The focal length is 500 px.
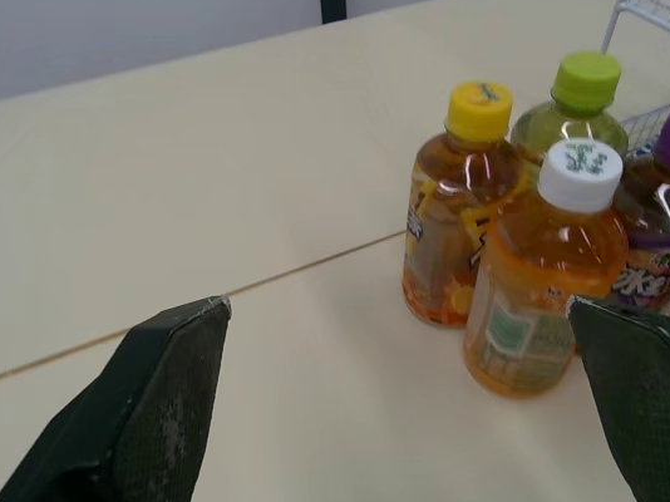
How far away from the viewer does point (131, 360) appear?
69mm

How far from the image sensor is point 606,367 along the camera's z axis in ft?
0.28

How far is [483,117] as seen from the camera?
221 millimetres

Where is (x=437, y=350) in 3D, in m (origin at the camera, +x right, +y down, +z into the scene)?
(0.066, 0.064, 0.313)

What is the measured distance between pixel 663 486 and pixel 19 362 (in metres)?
0.38

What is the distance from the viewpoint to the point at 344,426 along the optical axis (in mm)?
285

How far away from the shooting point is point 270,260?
384 mm

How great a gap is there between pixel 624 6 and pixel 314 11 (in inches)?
23.70

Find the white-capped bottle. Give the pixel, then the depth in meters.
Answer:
[535, 277], 0.209 meters

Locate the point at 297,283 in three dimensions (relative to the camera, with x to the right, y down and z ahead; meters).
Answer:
(-0.027, 0.024, 0.366)

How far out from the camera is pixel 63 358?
1.118ft

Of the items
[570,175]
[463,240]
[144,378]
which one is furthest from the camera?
[463,240]

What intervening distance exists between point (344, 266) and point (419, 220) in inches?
4.63

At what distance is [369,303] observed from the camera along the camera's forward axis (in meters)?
0.34

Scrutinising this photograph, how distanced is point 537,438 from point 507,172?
0.498ft

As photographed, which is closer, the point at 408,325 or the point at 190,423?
the point at 190,423

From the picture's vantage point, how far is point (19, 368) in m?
0.34

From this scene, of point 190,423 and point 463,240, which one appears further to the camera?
point 463,240
